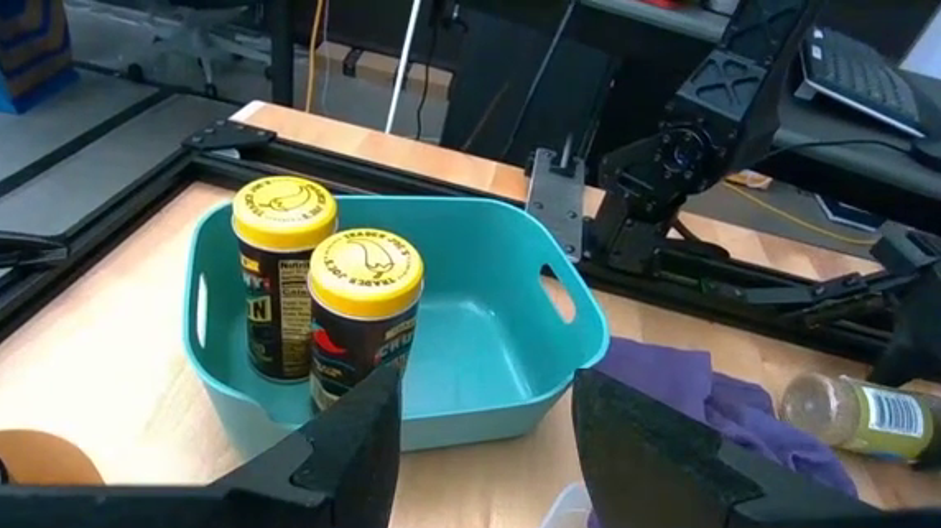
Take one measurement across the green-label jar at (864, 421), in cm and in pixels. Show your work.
Actual size: about 4.5 cm
Edge pixels: (858, 453), (873, 383)
Size in pixels = sqrt((873 - 858)^2 + (453 - 383)^2) = 72 px
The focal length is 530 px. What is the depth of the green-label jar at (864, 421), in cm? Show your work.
Depth = focal length * actual size / size in pixels = 530 * 4.5 / 72 = 33.1 cm
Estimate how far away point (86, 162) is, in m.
1.932
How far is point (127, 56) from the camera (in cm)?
265.1
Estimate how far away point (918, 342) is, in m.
0.324
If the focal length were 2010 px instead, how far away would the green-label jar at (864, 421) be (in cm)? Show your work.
Depth = focal length * actual size / size in pixels = 2010 * 4.5 / 72 = 125.6 cm
